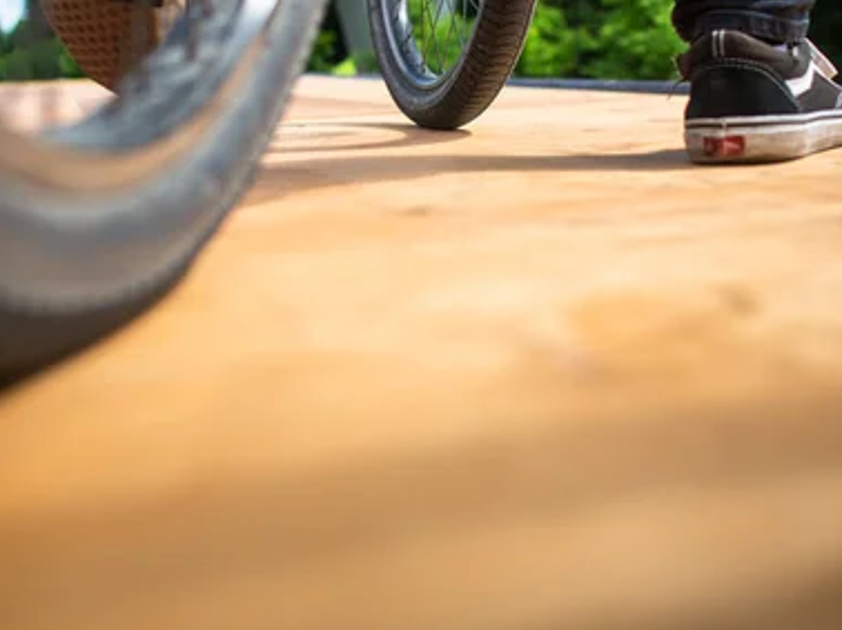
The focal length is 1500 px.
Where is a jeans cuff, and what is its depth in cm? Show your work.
Pixel: (749, 25)
Opposite edges: (684, 30), (809, 27)
Span in pixels = √((809 - 684)² + (30 - 27)²) = 125 px
Physical span ≈ 10.6 cm
Distance from the camera = focal length · physical span / span in pixels = 1500 · 10.6 / 125 = 127.2 cm
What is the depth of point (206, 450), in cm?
65.7
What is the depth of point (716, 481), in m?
0.633
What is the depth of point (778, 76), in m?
1.266
